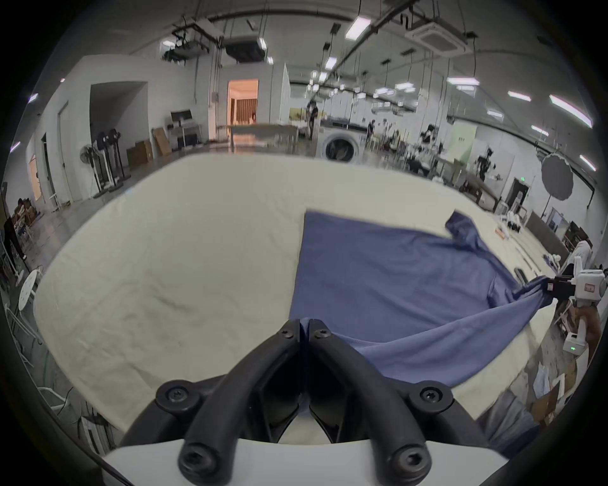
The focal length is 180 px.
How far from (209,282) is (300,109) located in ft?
26.383

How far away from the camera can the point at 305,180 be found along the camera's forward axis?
24.83 inches

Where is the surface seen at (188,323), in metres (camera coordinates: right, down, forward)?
(-0.149, 0.103, 0.185)

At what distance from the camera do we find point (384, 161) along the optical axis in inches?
188.31

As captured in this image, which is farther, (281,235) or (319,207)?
(319,207)

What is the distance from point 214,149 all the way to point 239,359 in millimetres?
5366

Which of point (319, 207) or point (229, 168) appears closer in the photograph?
point (319, 207)

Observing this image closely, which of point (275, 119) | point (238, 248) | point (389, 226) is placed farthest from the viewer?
point (275, 119)

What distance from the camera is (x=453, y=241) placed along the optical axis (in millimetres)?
400

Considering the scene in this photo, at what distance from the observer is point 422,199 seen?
66.7cm

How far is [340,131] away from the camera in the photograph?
178.5cm

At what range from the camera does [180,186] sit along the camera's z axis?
1.659ft

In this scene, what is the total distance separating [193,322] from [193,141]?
6362mm

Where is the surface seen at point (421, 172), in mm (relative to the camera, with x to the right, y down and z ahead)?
(3342, -2014, 4170)

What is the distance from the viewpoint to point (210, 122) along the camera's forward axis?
4740 millimetres

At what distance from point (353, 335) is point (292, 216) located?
29.0 cm

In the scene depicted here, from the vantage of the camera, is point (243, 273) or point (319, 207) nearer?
point (243, 273)

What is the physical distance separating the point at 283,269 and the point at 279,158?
80.4 cm

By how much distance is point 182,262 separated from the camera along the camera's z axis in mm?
261

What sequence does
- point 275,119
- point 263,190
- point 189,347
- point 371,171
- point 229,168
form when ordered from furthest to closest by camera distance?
point 275,119 > point 371,171 > point 229,168 > point 263,190 > point 189,347

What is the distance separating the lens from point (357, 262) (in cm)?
31.2

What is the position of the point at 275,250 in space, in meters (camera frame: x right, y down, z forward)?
(-0.052, 0.013, 0.315)

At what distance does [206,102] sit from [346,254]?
6.969 meters
